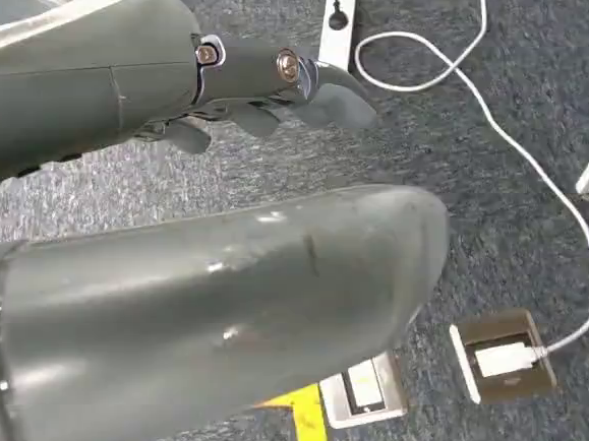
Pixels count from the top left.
A string stretched from the spot at pixel (337, 392) to the spot at pixel (435, 395) would measure 5.6 inches.
By my estimate, the spot at pixel (550, 119) is 30.3 inches from the camera.
As for the spot at pixel (168, 158) and the spot at pixel (249, 425), the farther away is the spot at pixel (168, 158).
Along the camera's viewing axis, the spot at pixel (345, 11) is 32.6 inches out.
The camera is separated from the spot at pixel (421, 355) by 26.2 inches.
By my estimate, the spot at pixel (337, 392) is 25.8 inches from the camera.
